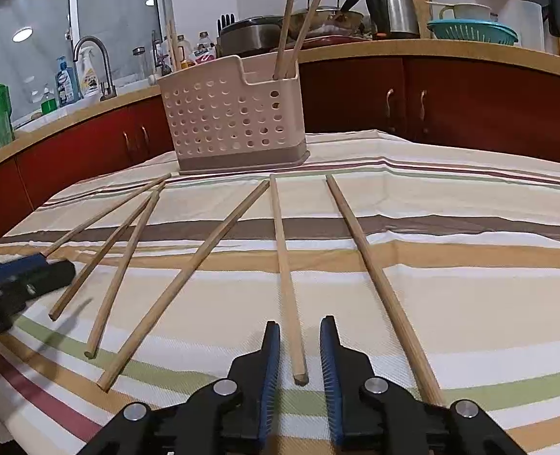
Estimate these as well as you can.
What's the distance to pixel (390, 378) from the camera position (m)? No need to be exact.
Depth: 0.10 m.
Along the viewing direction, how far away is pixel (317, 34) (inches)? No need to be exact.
The depth is 34 in.
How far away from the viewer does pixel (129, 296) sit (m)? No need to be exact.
Close to 0.17 m.
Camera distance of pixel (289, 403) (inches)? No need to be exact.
The camera is 4 in from pixel (289, 403).
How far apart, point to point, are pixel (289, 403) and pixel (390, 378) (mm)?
They're about 40 mm apart.
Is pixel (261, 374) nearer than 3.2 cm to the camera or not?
No.
